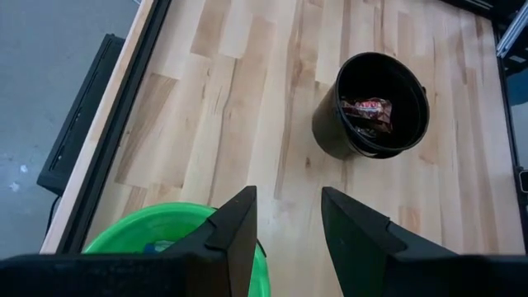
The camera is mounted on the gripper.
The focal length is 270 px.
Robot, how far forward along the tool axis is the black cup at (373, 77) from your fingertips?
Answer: 0.333 metres
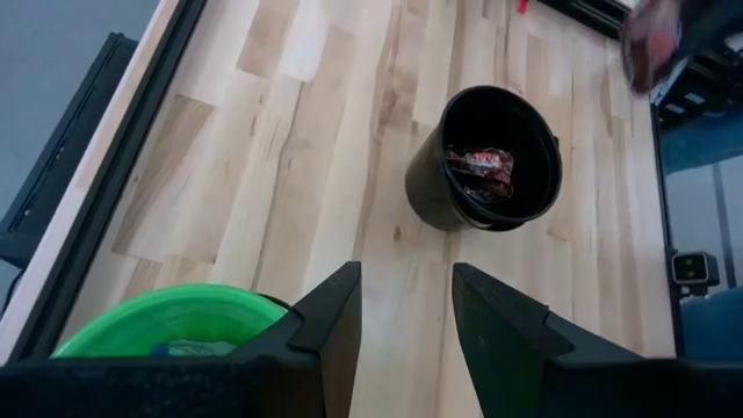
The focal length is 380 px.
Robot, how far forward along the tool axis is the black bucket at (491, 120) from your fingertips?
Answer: 0.342 metres
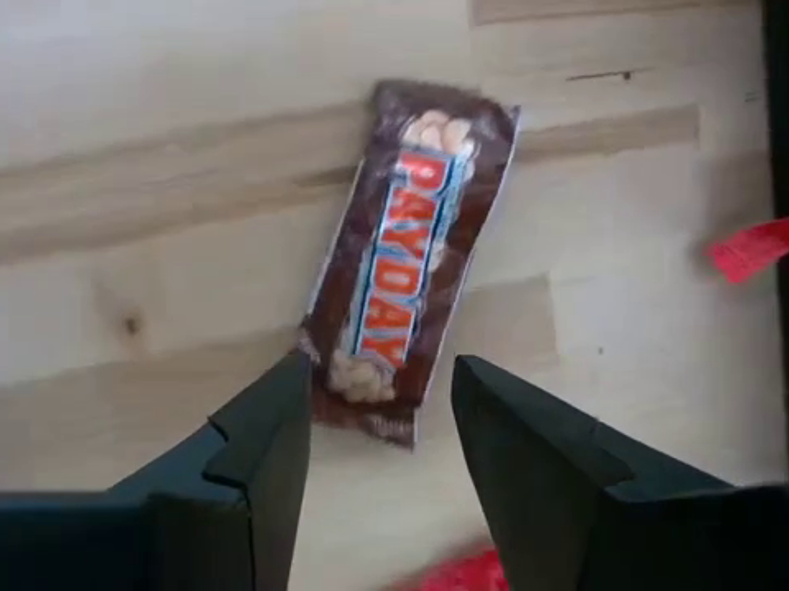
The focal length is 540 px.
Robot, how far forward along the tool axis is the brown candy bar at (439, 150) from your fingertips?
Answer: 0.043 metres
